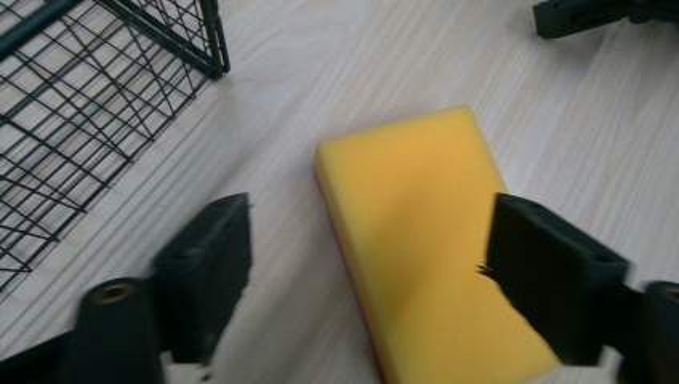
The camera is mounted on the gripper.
Can you tell me which is farther away, the surface at 330,34 or the surface at 8,173? Tell me briefly.
Answer: The surface at 330,34 is further away.
which is nearer, the surface at 529,53 or the surface at 305,205
Tell me briefly.
Answer: It looks like the surface at 305,205 is nearer.
At what distance from the camera does the surface at 90,207 appear? Tell me briefly.
Answer: I'd say 14.1 cm.
The surface at 545,210 is how far from the camera? Tell me briefly.
Answer: Roughly 8.5 cm from the viewpoint.
What's the distance from my viewpoint to the surface at 24,144? Tell me briefly.
Answer: Looks like 14.3 cm.
What's the 3D distance the surface at 545,210 to the surface at 305,205? Tell me briefly.
Answer: Around 9.8 cm, point to point.
